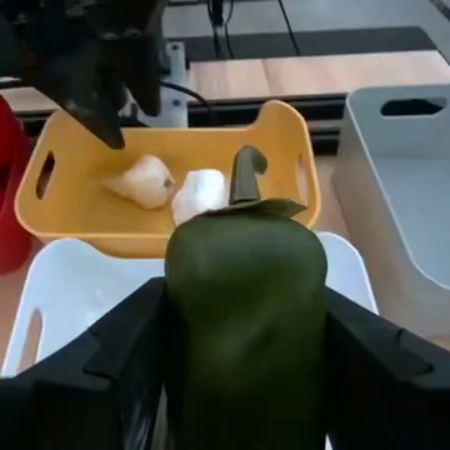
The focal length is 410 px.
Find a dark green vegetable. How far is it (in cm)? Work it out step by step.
Position in the image: (244, 255)
Opposite edges: (169, 298), (323, 298)
Size in pixels = 323 − 169 = 154 px
Real size ≈ 3.3 cm
Depth = focal length × real size ÷ size in pixels = 410 × 3.3 ÷ 154 = 8.8 cm
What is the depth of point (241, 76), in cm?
50.1
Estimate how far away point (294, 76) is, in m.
0.50
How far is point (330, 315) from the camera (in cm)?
8.3
